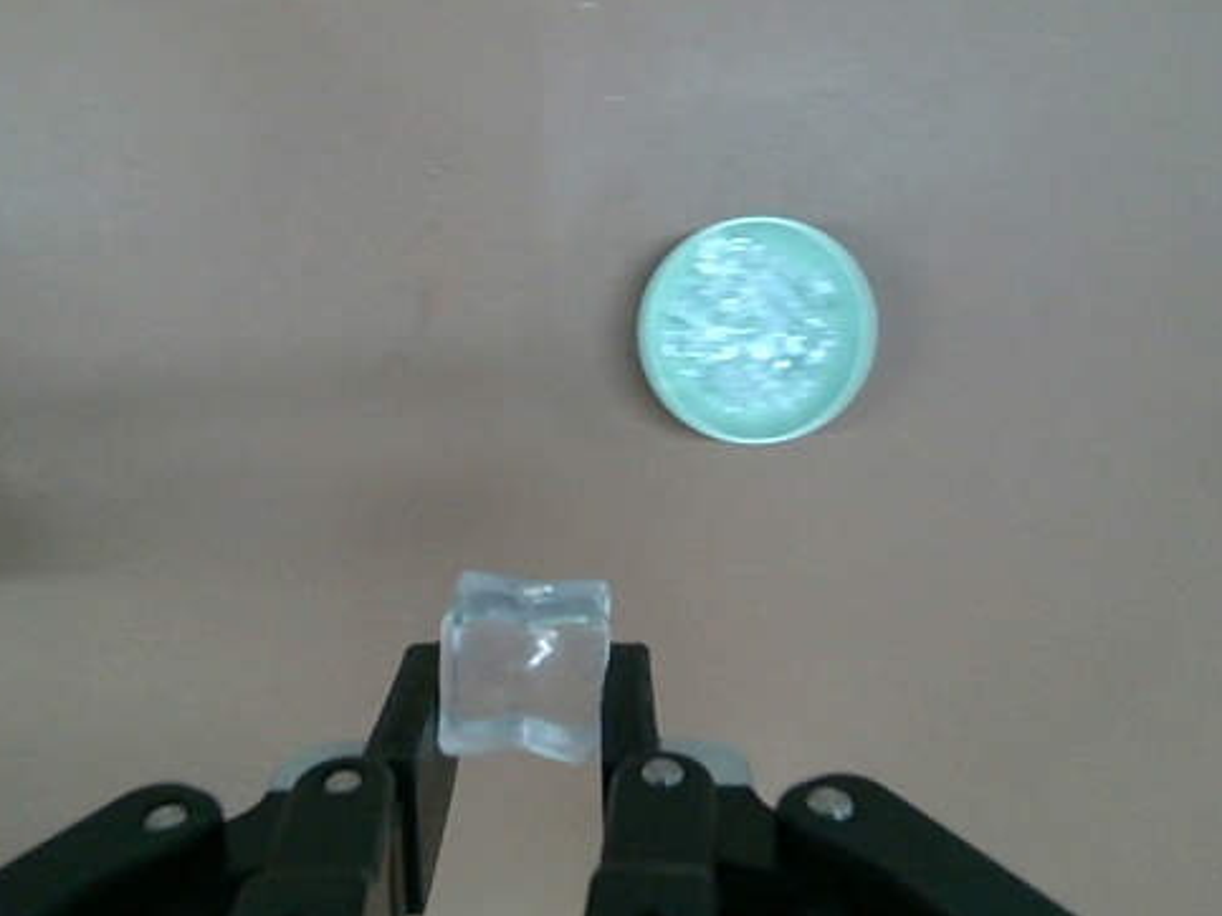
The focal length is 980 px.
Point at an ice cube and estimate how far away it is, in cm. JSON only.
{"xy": [527, 669], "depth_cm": 14.2}
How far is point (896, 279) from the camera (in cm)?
62.6
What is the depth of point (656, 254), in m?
0.626
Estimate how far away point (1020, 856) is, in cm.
67.2
